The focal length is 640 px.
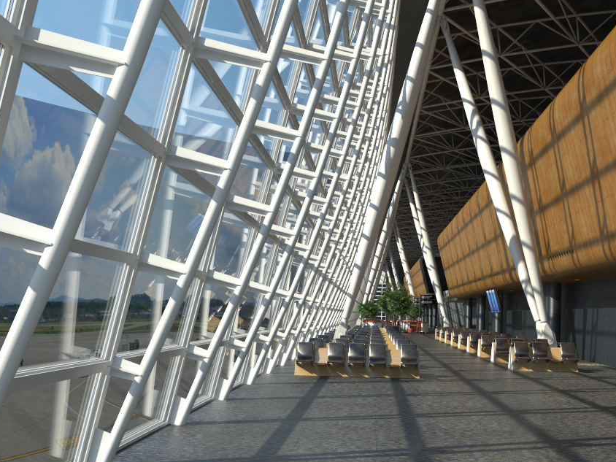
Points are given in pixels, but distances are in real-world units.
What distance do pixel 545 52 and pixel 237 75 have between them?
37087 millimetres

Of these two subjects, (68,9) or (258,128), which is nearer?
(68,9)

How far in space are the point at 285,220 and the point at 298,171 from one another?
2.76m

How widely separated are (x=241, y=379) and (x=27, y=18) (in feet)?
37.1

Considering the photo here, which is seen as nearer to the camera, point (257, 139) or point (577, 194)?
point (257, 139)

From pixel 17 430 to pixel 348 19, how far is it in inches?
555

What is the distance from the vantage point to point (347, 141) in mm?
14729

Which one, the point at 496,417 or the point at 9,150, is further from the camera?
the point at 496,417

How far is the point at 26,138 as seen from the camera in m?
4.37

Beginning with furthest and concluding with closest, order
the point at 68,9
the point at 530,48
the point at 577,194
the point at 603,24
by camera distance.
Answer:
the point at 530,48, the point at 603,24, the point at 577,194, the point at 68,9

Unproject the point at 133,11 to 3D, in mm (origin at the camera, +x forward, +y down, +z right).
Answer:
(5508, -1770, -1420)

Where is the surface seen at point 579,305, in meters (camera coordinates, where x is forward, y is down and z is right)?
(25.21, 2.91, 10.59)

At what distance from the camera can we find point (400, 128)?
2348cm

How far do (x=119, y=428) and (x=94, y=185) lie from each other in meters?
3.40

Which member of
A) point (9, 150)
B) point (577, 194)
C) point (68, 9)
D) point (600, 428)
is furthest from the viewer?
point (577, 194)

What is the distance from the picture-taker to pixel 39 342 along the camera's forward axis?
506 cm

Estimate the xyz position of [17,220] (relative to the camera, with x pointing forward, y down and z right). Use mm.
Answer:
(3865, -60, -1739)

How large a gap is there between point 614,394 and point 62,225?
13.1 m

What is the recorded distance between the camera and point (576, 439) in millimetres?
8457

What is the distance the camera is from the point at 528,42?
39509 mm

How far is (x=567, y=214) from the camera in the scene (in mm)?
19982

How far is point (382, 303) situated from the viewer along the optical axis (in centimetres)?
5957

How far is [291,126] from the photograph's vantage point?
1310cm
